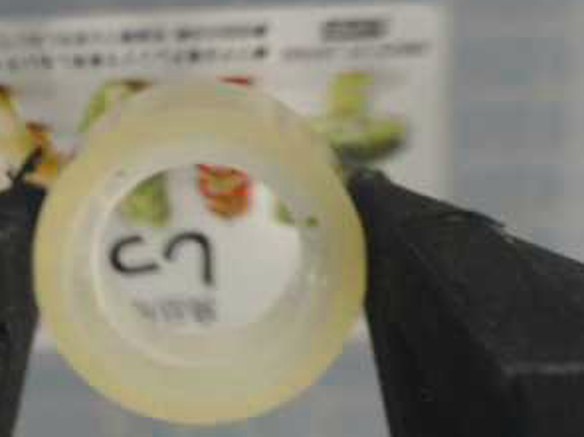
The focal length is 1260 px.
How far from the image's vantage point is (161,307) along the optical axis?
19.5 centimetres

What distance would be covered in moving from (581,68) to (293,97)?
9.4 centimetres

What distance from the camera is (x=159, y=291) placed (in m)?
0.195

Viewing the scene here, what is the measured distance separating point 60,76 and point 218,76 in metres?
0.023

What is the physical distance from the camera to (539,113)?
261 mm

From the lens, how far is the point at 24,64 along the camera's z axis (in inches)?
7.20

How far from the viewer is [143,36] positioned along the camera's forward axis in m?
0.183

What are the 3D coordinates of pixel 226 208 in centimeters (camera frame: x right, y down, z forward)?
(-1.0, -0.1, 19.1)

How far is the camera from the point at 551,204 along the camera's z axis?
0.880ft

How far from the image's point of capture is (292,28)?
0.183 m

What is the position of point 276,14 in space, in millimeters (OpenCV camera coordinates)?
(-2, -30, 182)

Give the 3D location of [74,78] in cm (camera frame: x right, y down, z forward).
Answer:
(-3.2, -2.1, 18.4)

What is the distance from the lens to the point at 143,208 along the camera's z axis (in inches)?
7.51

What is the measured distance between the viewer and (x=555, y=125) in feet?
0.861
